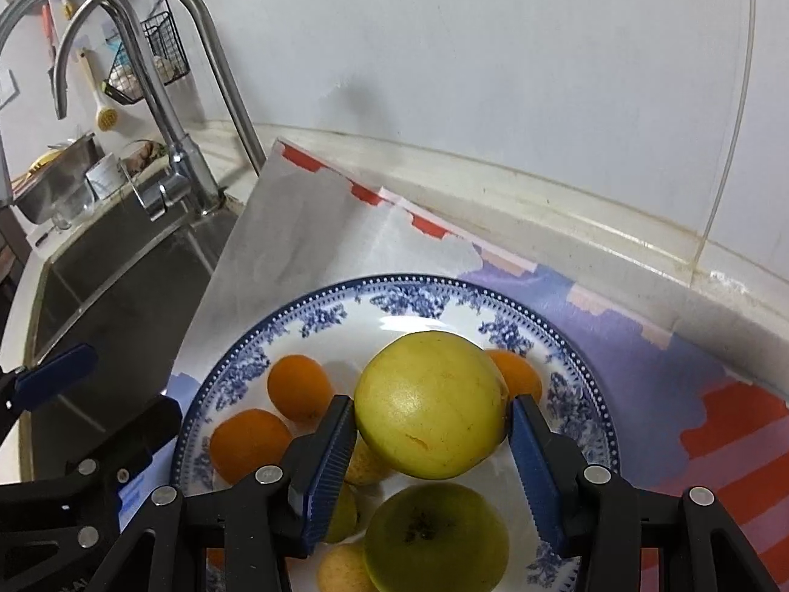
- After a vertical flip of this frame, where would the blue-and-white plate @ x=578, y=400 appear: left or right?
- Right.
- In a vertically flipped version of this photo, is the blue-and-white plate @ x=578, y=400 on the right or left?
- Right.
